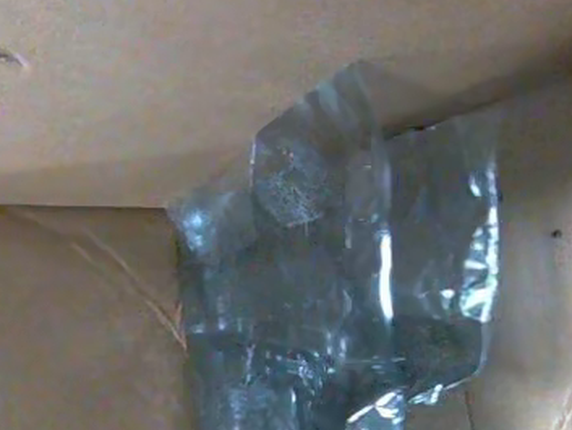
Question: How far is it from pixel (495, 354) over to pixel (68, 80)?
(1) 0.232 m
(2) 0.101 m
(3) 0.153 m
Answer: 3

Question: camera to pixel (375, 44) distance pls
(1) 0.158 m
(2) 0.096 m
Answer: 1

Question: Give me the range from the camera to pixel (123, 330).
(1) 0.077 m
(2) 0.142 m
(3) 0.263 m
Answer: 3

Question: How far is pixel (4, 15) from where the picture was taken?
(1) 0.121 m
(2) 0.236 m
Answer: 1

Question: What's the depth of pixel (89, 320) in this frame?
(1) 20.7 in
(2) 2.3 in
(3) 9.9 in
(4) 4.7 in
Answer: 3

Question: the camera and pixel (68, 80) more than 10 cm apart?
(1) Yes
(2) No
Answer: 1

